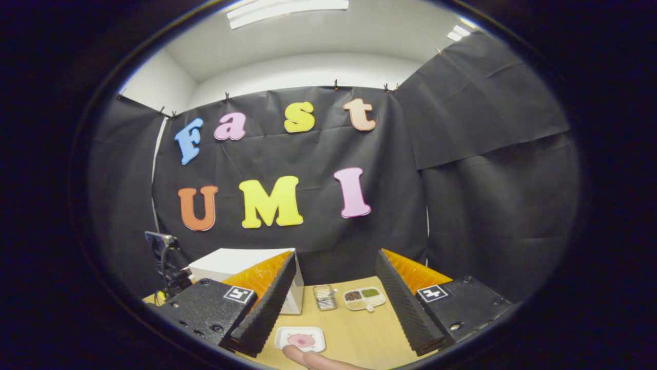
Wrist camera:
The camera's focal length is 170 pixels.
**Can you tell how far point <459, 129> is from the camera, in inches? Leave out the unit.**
22.0

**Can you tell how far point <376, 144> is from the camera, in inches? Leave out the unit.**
35.8

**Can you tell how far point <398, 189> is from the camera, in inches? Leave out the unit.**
35.4

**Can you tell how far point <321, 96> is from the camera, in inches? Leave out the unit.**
37.0

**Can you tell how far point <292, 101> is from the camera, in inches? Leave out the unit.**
35.8

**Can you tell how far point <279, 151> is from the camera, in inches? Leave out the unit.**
34.8

